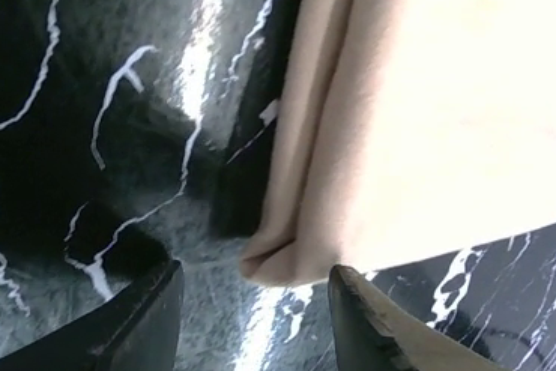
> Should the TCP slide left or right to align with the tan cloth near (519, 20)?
right
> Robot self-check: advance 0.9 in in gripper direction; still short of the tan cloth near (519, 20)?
yep
